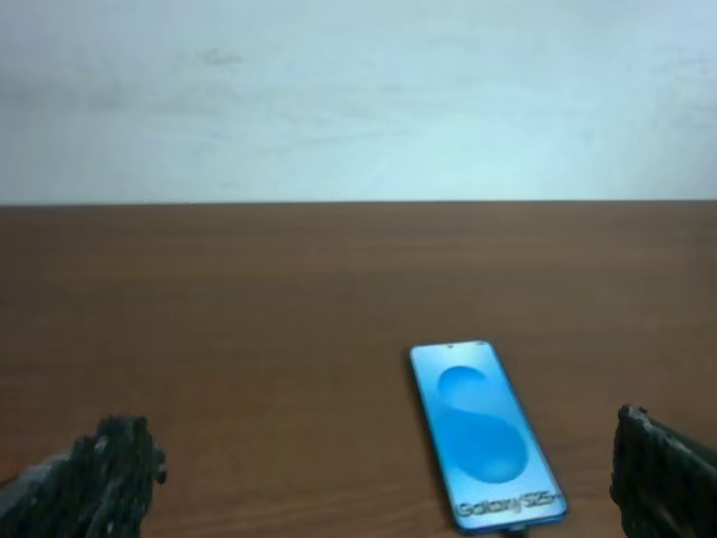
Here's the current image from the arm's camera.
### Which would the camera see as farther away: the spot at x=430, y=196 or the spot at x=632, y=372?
spot at x=430, y=196

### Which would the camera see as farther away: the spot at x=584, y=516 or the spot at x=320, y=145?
spot at x=320, y=145

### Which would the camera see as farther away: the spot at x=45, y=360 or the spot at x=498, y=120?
spot at x=498, y=120

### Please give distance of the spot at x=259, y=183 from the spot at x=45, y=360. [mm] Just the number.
303

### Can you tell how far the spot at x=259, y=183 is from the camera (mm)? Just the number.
607

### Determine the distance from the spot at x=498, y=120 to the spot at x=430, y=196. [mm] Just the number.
128

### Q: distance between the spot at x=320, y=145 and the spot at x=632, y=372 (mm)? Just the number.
414

